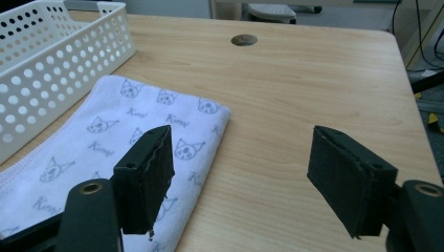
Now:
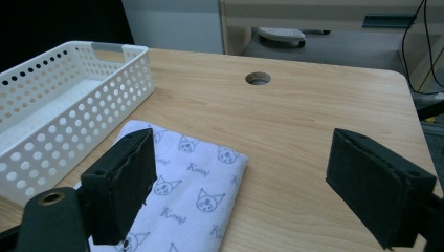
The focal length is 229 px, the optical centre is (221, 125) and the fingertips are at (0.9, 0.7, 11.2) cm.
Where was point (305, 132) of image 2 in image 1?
[291, 88]
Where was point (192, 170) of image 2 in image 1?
[170, 121]
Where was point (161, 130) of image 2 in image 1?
[139, 85]
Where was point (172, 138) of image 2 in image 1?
[150, 91]
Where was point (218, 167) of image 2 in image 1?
[198, 117]
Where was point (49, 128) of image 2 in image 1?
[12, 79]
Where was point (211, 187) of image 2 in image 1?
[190, 136]
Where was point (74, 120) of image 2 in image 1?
[43, 73]
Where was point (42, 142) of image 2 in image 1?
[5, 93]
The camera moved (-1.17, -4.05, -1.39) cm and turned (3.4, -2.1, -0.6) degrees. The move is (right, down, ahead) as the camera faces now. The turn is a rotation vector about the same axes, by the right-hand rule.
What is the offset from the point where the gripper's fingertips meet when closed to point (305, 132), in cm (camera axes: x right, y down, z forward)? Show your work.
Match in image 1: (291, 88)
Lens distortion: small
Corrected for the turn = (291, 88) rotated by (-3.4, 2.1, 0.6) degrees = (300, 102)
Parallax in y = 102 − 132 = -30 px
Pixels from centre = 102 − 125 = -23 px
Depth = (focal length × move down − pixels from centre × move ahead) ÷ parallax = (229 × (-4.05) − (-23) × (-1.39)) ÷ (-30) = (-927.45 − 31.97) ÷ (-30) = -959.42 ÷ (-30) = 32.0 cm
Right of the camera = (x − centre x) × depth ÷ focal length = (305 − 221) × 32.0 ÷ 229 = 11.7 cm
Down from the camera = (y − centre y) × depth ÷ focal length = (132 − 125) × 32.0 ÷ 229 = 1.0 cm
Offset = (right, down, depth) − fingertips = (11.7, 1.0, 32.0) − (0.9, 0.7, 11.2) = (10.8, 0.3, 20.8) cm
Would the fingertips close on that exact spot? no
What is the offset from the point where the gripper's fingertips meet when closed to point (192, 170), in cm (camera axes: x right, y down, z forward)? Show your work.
Match in image 1: (170, 121)
Lens distortion: small
Corrected for the turn = (170, 121) rotated by (-3.4, 2.1, 0.6) degrees = (179, 134)
Parallax in y = 134 − 170 = -36 px
Pixels from centre = 134 − 125 = 9 px
Depth = (focal length × move down − pixels from centre × move ahead) ÷ parallax = (229 × (-4.05) − 9 × (-1.39)) ÷ (-36) = (-927.45 − (-12.51)) ÷ (-36) = -914.94 ÷ (-36) = 25.4 cm
Right of the camera = (x − centre x) × depth ÷ focal length = (192 − 221) × 25.4 ÷ 229 = -3.2 cm
Down from the camera = (y − centre y) × depth ÷ focal length = (170 − 125) × 25.4 ÷ 229 = 5.0 cm
Offset = (right, down, depth) − fingertips = (-3.2, 5.0, 25.4) − (0.9, 0.7, 11.2) = (-4.1, 4.3, 14.2) cm
Would the fingertips close on that exact spot? no
